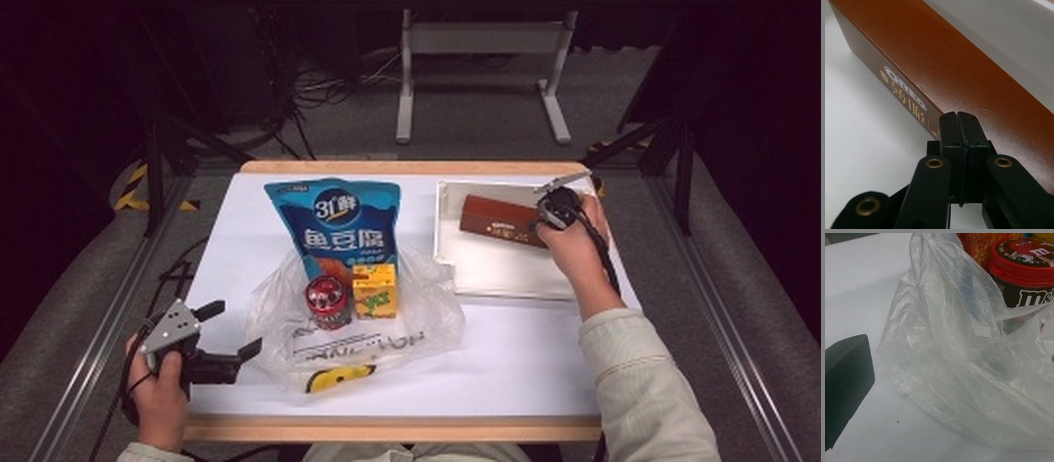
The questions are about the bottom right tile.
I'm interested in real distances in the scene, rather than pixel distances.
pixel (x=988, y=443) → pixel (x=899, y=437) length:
5.9 centimeters
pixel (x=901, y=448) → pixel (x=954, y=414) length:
4.1 centimeters
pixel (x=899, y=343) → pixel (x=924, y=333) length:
2.3 centimeters
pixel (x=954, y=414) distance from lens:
14.8 centimeters
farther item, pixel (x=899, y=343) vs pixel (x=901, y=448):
pixel (x=899, y=343)
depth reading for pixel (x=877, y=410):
15.6 centimeters
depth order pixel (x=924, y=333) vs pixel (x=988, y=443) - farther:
pixel (x=924, y=333)
